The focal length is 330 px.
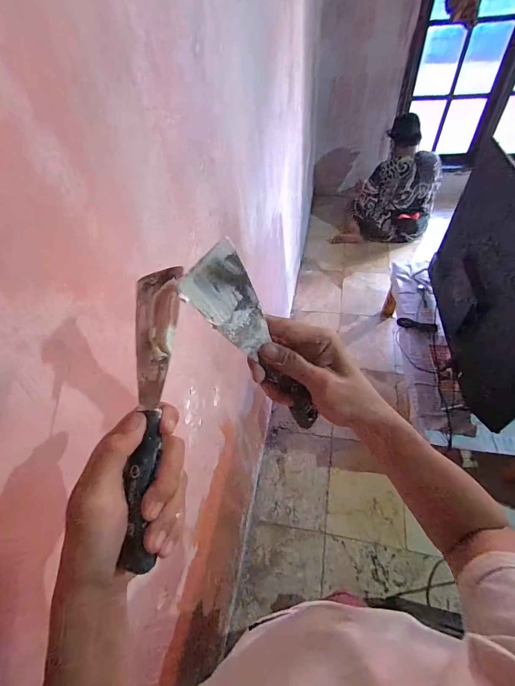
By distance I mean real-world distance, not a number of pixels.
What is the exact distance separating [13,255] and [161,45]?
0.34 meters

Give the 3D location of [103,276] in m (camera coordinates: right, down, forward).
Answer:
(-0.154, -0.067, 0.331)

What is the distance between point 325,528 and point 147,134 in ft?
4.67

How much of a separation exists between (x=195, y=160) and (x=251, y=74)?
45.7 cm

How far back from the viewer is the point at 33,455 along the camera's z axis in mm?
270

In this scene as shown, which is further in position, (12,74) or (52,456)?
(52,456)

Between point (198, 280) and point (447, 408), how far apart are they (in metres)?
1.28

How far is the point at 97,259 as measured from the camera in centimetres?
32.1

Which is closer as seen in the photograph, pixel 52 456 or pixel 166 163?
pixel 52 456

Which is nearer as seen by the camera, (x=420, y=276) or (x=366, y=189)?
(x=420, y=276)

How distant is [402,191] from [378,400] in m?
2.33

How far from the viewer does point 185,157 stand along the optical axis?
0.49 meters

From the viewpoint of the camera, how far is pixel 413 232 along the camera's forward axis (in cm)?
230.4

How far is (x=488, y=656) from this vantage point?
185 millimetres

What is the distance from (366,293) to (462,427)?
3.614 feet

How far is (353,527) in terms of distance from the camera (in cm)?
134.4

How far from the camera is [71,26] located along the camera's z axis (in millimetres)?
264

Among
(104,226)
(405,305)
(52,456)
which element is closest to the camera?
(52,456)

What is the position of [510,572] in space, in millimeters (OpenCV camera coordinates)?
(191, 173, 250)

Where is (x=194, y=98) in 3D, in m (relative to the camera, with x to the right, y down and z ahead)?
(-0.094, -0.363, 0.493)

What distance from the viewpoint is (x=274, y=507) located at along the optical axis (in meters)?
1.40

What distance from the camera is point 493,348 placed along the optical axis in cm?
115.9

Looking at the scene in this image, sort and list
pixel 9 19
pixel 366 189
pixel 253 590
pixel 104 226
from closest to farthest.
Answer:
pixel 9 19 < pixel 104 226 < pixel 253 590 < pixel 366 189
